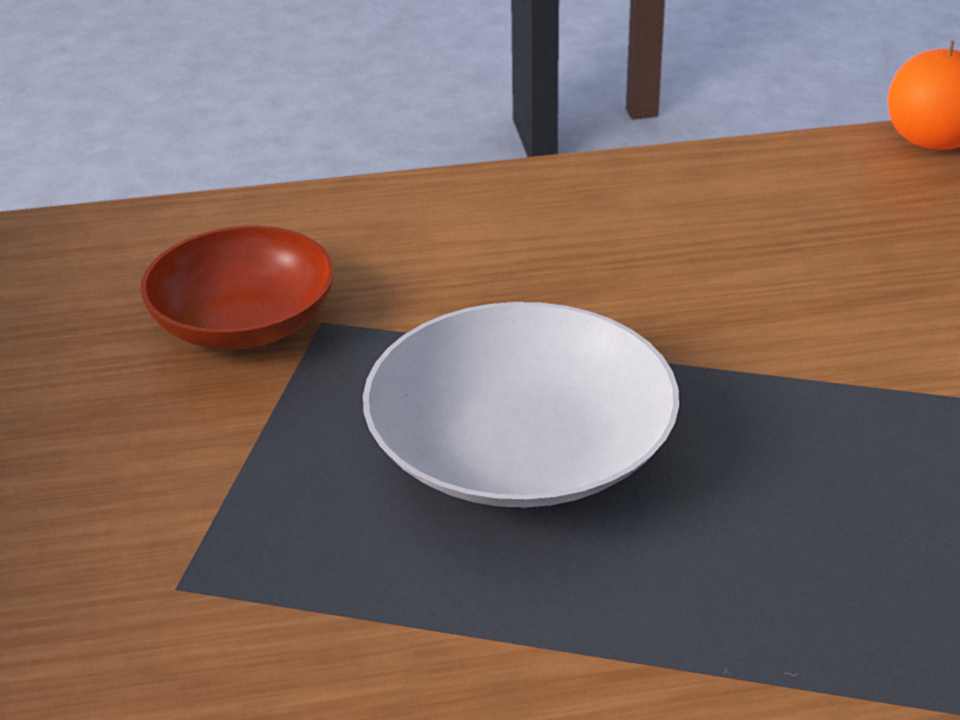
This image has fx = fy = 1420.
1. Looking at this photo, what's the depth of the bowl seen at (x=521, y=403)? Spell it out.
thirty inches
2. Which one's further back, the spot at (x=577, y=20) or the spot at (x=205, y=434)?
the spot at (x=577, y=20)
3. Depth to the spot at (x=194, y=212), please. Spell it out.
thirty-seven inches
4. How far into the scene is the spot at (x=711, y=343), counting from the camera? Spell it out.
thirty-two inches
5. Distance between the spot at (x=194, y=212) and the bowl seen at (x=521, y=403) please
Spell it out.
twelve inches
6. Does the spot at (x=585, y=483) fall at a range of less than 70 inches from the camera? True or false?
true
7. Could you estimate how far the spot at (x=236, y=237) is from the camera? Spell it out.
thirty-four inches
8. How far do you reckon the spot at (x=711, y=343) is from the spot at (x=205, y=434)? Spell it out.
eleven inches
